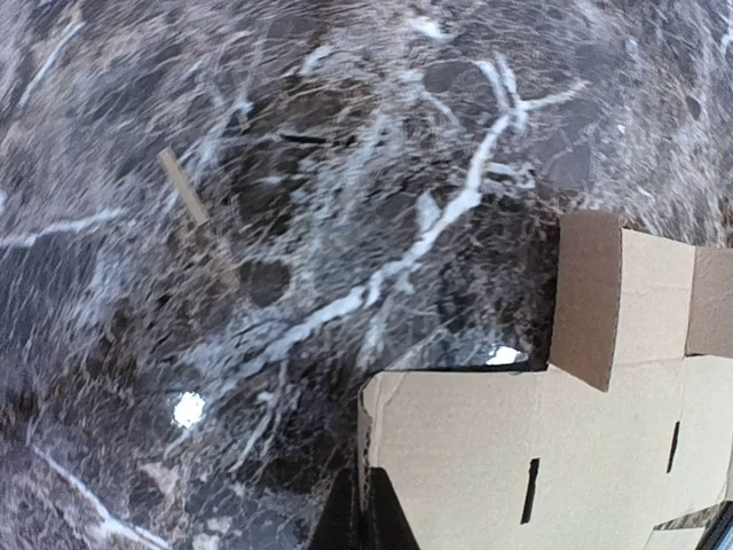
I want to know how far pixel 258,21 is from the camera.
Close to 12.2 centimeters.

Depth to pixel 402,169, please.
Approximately 13.1 centimeters.

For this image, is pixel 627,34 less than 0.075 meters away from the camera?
no

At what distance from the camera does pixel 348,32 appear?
Maybe 12.7 centimeters.

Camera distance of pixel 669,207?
Maybe 15.1 centimeters.

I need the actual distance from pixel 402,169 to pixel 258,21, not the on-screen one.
About 7.9 centimeters, straight-line.

